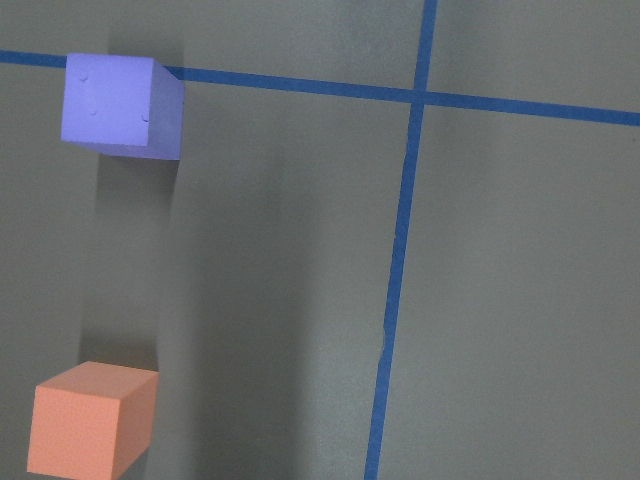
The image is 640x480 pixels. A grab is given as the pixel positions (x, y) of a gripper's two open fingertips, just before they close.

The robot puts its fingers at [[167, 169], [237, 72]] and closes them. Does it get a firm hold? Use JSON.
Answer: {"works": false, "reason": "slips"}

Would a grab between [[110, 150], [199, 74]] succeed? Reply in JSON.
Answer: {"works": false, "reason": "finger_hits_object"}

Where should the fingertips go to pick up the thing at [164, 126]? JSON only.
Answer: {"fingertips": [[120, 170], [125, 50]]}

